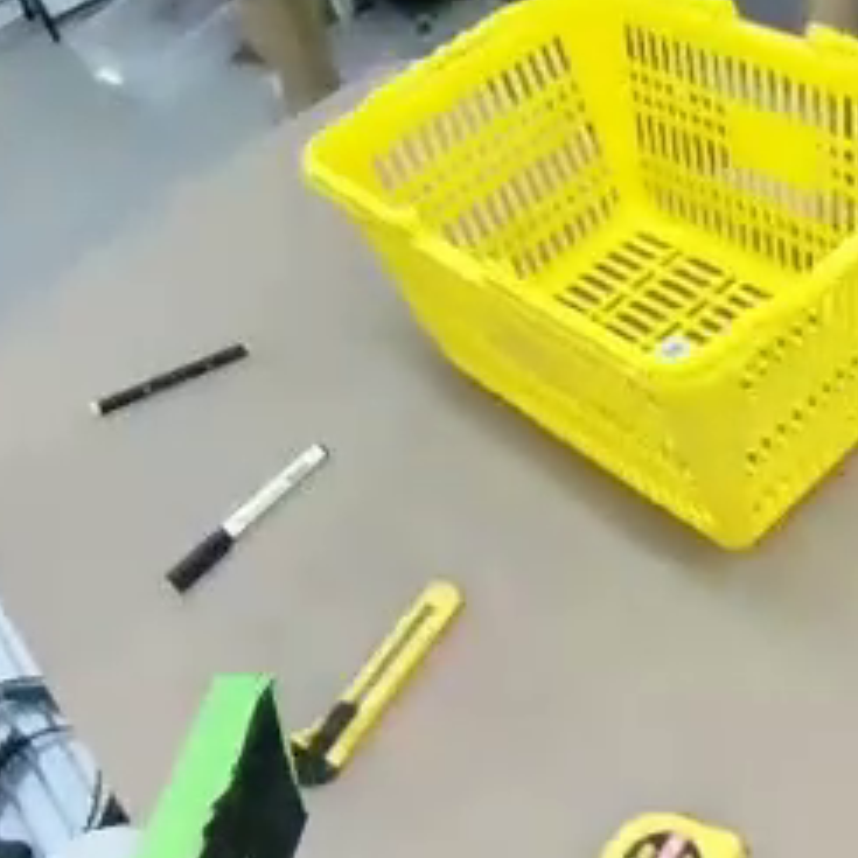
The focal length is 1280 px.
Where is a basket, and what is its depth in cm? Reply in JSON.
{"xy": [670, 218], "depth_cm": 91.7}
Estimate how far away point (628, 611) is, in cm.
69.1
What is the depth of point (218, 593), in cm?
76.5
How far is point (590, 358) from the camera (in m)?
0.587
